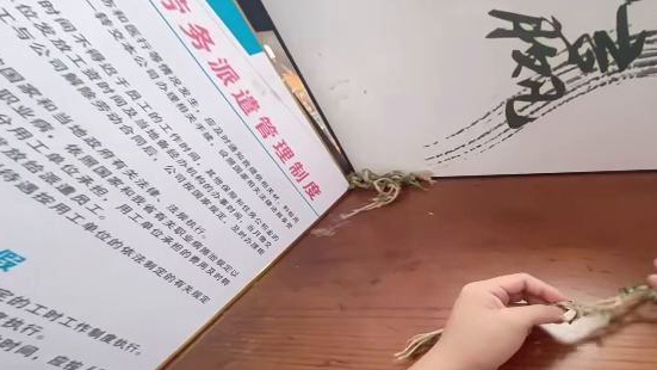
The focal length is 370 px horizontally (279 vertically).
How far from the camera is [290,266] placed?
50.2 centimetres

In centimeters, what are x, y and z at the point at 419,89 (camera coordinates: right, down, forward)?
(11.5, -16.1, 54.4)

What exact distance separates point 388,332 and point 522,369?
0.136 m

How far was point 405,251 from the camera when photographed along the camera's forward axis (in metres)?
0.460

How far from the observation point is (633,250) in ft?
1.066

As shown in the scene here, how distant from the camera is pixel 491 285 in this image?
259mm

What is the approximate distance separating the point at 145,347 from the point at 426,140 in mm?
453

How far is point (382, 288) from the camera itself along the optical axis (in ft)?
1.325

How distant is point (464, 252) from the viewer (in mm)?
418

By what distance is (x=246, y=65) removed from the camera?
53.6 cm

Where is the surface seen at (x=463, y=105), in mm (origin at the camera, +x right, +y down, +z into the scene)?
(168, -142, 531)

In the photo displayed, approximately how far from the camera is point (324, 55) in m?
0.567

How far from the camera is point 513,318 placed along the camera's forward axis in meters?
0.220

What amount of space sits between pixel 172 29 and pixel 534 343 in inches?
18.83

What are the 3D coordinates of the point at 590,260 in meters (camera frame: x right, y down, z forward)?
(0.260, 0.089, 0.331)
